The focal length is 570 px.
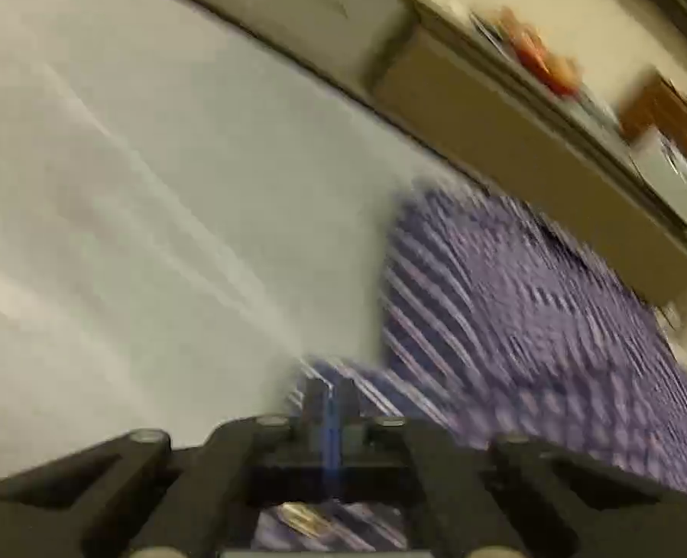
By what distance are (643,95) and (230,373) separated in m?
1.71

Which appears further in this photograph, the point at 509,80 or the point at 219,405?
the point at 509,80

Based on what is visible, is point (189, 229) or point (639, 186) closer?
point (189, 229)

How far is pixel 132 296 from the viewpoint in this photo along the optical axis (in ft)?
0.75

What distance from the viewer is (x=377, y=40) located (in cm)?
127.8

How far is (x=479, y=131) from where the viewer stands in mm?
1349

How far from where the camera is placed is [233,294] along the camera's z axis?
10.30 inches

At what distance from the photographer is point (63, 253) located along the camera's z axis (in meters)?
0.22

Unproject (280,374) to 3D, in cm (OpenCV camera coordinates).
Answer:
(-2.7, 4.1, 24.6)

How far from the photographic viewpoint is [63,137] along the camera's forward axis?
0.854ft

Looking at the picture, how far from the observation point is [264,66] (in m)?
0.44

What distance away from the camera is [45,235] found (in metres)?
0.22

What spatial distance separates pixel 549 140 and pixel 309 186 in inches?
44.89

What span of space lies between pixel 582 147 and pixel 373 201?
1.15 m

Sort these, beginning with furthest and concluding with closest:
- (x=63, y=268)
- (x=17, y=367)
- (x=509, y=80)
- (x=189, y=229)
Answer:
(x=509, y=80) > (x=189, y=229) > (x=63, y=268) > (x=17, y=367)

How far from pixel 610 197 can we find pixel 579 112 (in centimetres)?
24.0

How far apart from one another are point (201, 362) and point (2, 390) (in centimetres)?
8.3

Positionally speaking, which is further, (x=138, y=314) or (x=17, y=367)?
(x=138, y=314)

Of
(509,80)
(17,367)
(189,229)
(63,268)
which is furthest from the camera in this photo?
(509,80)

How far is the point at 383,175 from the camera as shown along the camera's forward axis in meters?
0.42

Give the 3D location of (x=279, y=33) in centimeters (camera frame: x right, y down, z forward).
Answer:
(-15.4, -59.6, 130.0)

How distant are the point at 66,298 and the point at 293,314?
109 mm

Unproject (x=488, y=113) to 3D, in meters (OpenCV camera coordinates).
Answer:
(0.353, -0.398, 1.318)
